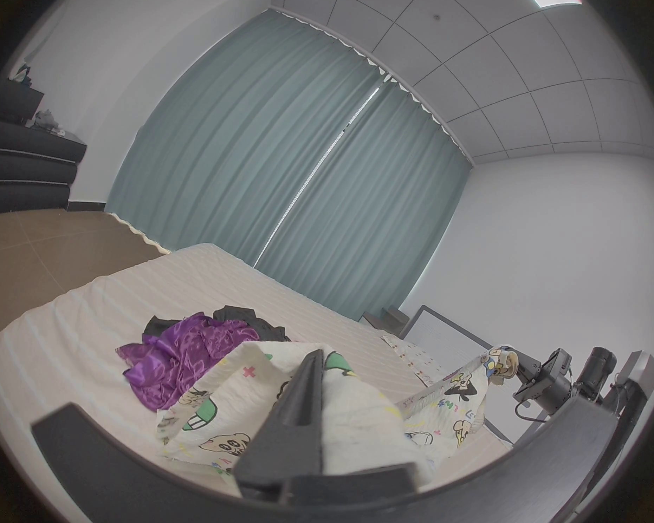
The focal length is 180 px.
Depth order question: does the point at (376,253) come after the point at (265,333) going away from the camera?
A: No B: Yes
B

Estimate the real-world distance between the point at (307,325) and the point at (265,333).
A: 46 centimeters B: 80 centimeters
A

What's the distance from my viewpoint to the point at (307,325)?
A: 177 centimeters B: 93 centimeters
B

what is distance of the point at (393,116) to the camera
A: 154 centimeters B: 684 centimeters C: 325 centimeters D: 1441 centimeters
A

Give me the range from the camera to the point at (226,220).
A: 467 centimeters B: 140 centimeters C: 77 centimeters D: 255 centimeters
B

